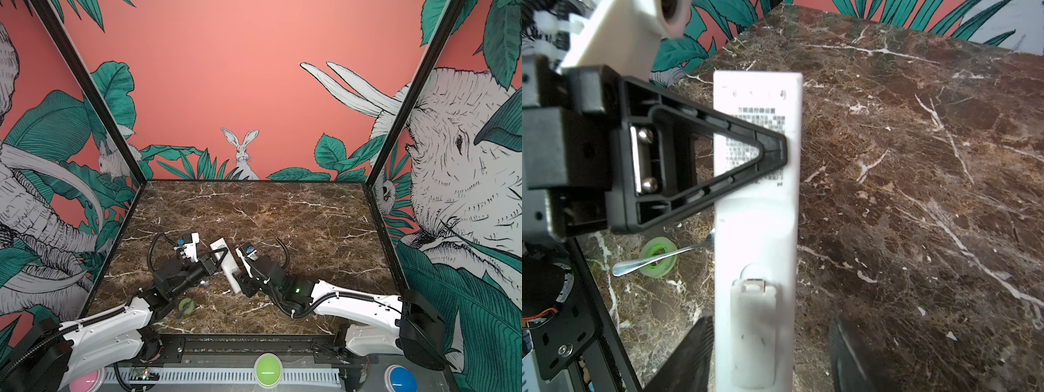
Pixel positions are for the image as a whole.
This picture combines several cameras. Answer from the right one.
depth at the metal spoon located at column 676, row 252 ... 0.297 metres
